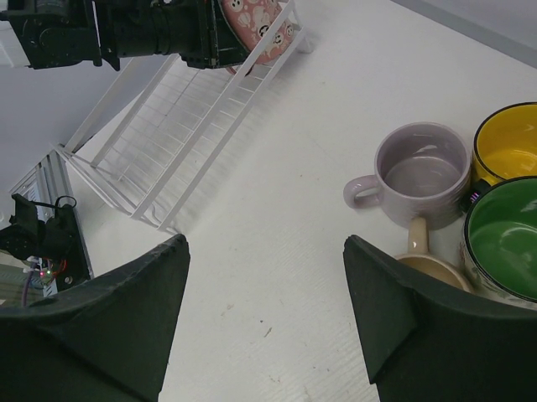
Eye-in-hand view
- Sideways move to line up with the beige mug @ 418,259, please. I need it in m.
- Right by 0.137 m
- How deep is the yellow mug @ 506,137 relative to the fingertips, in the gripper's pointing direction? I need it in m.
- 0.192 m
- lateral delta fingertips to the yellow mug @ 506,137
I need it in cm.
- Right by 25.3 cm
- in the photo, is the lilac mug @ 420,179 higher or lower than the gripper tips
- Higher
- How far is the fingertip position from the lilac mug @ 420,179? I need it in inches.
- 12.6 in
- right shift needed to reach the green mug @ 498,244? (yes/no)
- Yes
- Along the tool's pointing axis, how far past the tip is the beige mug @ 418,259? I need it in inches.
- 2.7 in
